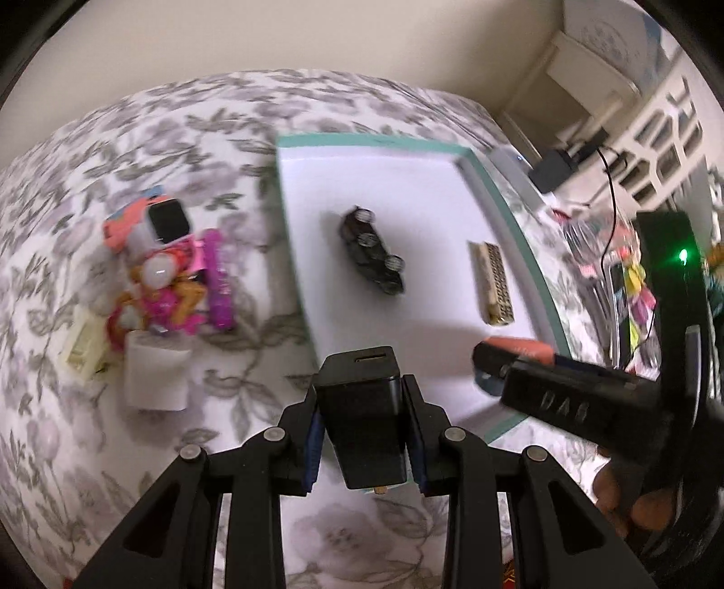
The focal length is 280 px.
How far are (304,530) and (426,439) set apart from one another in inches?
5.66

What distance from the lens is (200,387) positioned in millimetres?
163

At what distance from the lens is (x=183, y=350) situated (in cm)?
13.7

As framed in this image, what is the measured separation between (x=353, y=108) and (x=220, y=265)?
287 millimetres

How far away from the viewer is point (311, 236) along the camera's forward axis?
0.219m

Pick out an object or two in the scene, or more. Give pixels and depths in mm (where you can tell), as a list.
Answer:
- dark toy car (372, 256): 192 mm
- white cube-shaped plug (156, 376): 128 mm
- magenta tube (220, 281): 176 mm
- grey-flowered white bedcover (136, 136)

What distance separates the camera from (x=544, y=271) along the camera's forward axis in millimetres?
287

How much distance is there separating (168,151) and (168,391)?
26.1cm

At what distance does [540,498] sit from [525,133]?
659mm

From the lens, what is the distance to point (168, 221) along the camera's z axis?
151 millimetres

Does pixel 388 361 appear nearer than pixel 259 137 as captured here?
Yes

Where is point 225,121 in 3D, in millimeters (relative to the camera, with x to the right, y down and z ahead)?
(-162, -227, 246)

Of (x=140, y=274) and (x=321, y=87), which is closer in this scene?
(x=140, y=274)

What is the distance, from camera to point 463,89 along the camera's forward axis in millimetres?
415

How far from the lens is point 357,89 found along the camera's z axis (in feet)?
1.081

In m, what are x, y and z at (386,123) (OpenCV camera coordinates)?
(0.034, -0.251, 0.309)

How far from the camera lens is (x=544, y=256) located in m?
0.296

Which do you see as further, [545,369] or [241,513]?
[545,369]
